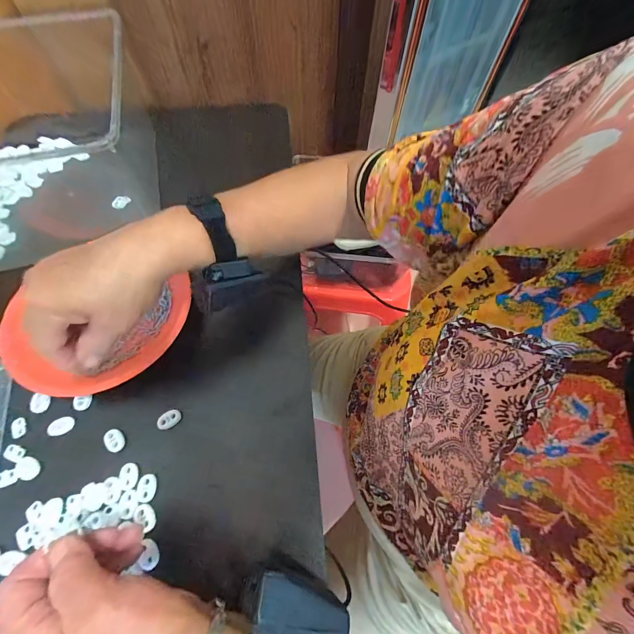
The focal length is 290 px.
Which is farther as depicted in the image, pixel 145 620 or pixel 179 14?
pixel 179 14

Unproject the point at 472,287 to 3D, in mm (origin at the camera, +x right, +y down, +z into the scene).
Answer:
(116, -22, 218)

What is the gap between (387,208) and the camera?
254 mm

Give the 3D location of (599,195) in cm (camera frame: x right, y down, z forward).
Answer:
(13.8, -6.0, 14.3)

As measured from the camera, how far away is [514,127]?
0.564 feet

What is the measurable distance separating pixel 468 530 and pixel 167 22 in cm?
75.8

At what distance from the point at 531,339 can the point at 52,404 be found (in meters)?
0.424

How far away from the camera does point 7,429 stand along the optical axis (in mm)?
288

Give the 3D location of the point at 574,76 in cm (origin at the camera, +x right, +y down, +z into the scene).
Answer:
(13.4, -12.5, 15.2)

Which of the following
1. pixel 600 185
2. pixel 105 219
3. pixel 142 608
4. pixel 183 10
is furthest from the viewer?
pixel 183 10

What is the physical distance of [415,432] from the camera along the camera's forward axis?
240 mm

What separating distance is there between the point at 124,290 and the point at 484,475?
274mm

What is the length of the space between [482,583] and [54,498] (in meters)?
0.348

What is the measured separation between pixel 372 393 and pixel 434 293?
0.141 m

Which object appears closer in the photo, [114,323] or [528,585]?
[528,585]

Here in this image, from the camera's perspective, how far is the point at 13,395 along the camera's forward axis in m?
0.302

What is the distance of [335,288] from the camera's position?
2.329 feet

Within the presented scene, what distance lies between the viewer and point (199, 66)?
1.750ft

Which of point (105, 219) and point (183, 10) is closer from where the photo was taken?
point (105, 219)

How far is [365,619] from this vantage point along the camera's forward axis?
0.384m

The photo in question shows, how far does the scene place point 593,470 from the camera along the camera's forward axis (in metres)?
0.149

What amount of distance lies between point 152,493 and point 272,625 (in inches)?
6.13

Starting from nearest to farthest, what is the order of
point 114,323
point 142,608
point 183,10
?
point 142,608, point 114,323, point 183,10
